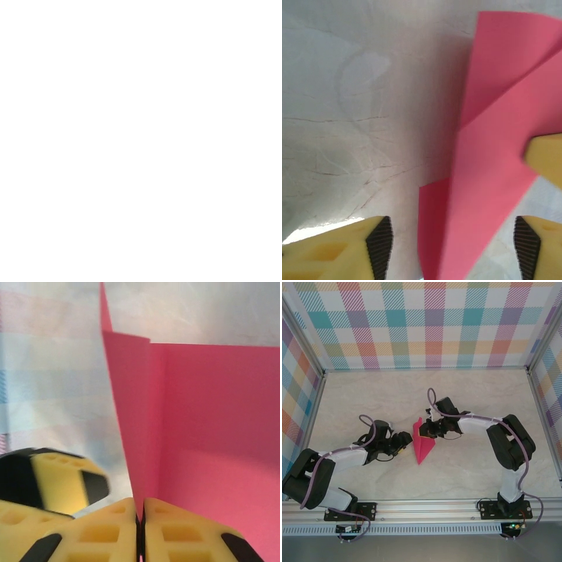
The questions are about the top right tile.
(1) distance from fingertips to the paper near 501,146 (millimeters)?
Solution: 48 mm
